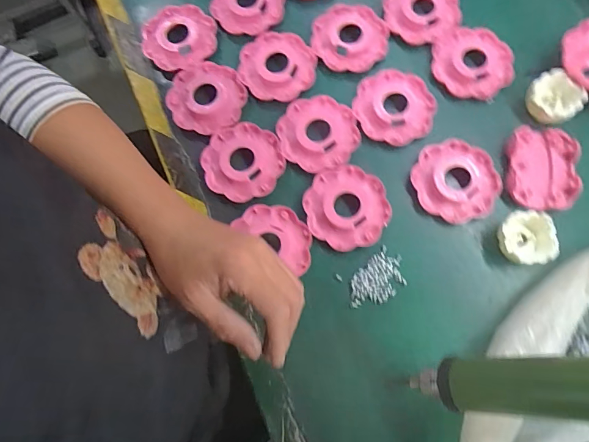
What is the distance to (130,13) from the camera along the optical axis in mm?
475

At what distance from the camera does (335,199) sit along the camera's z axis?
1.330 feet

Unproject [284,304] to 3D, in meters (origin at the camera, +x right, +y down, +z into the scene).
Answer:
(-0.007, 0.058, 0.276)

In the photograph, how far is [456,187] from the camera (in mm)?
404

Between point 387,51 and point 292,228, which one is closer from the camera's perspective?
point 292,228

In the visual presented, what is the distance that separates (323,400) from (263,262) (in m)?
0.179

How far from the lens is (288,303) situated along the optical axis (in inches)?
10.99

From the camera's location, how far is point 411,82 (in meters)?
0.439

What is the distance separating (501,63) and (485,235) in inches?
7.69

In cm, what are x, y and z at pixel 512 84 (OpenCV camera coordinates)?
(23.9, -14.9, 43.1)

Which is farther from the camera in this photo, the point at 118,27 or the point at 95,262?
the point at 118,27

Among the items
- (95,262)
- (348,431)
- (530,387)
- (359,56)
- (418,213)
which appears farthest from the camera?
(359,56)

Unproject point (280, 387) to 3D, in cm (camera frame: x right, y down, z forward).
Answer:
(-1.3, 16.0, 37.7)

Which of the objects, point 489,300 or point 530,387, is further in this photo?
point 489,300

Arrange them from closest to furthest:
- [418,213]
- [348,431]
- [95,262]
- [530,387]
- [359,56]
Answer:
[95,262], [530,387], [348,431], [418,213], [359,56]

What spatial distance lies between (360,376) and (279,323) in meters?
0.149

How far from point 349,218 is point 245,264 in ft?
0.526

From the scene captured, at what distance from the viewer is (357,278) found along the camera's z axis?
0.394 meters

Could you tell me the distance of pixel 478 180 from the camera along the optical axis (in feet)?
1.322

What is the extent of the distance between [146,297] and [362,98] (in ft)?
1.004

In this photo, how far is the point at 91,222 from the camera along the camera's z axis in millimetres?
255

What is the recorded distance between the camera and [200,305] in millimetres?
275

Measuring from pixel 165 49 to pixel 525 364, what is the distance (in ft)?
1.534
